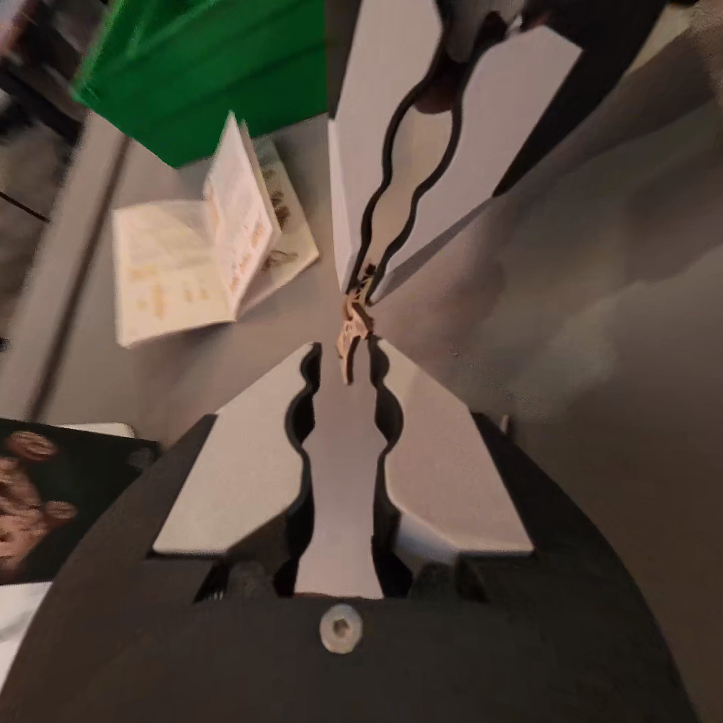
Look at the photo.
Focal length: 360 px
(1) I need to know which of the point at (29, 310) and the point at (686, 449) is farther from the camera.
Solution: the point at (29, 310)
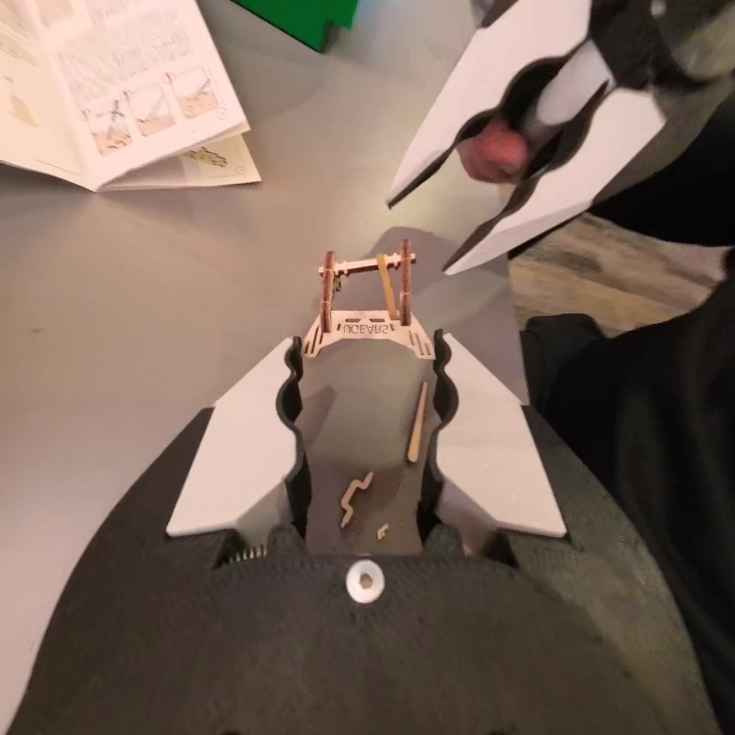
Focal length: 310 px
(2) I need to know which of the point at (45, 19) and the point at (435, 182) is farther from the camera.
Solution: the point at (435, 182)
